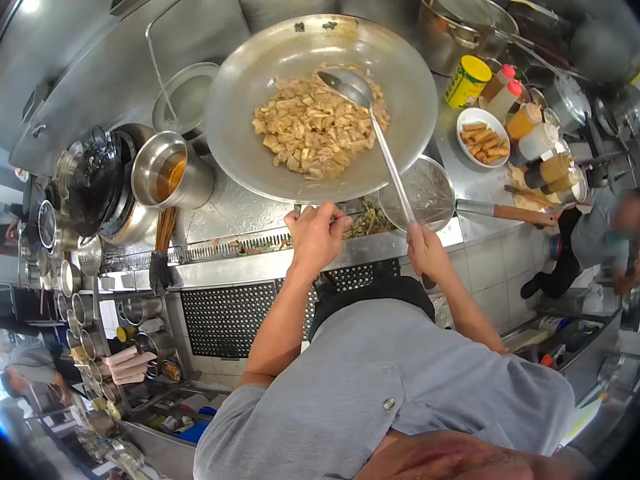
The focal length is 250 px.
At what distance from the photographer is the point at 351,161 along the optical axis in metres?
0.58

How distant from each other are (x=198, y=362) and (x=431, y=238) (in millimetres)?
1763

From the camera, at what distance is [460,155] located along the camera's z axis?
62.9cm

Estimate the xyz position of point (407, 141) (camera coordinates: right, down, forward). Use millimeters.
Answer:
(196, -214, 488)

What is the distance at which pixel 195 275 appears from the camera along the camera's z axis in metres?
0.73

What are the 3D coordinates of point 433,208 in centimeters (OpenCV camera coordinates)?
(34.4, -9.0, 68.4)

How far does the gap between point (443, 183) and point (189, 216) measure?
84.3 cm

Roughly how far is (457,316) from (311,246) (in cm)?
29.9

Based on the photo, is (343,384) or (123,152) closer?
(343,384)

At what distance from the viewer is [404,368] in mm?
226

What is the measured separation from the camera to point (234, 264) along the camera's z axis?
2.334 feet

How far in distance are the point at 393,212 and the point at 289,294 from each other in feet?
1.22

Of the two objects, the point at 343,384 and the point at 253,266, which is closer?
the point at 343,384

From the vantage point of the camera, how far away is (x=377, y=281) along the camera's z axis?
1297 mm

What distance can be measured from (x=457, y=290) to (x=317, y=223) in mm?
281

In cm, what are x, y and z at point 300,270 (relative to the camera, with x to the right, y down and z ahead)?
(-3.0, 4.9, 39.1)

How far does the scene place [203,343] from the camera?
1463mm

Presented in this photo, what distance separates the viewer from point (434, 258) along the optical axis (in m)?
0.41

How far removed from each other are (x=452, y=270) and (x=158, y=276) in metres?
0.83

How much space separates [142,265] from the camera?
81.6cm
